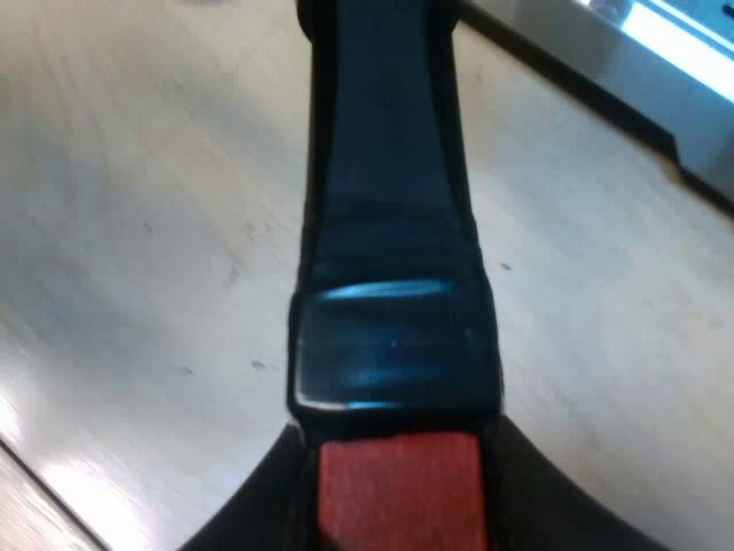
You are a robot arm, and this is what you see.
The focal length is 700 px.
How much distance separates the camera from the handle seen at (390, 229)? The handle seen at (390, 229) sits 9.4cm from the camera.
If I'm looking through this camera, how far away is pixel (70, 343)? The depth at pixel (70, 343) is 27.4cm.
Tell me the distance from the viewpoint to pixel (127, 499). The distance between the lens and pixel (127, 499) is 25.6cm.
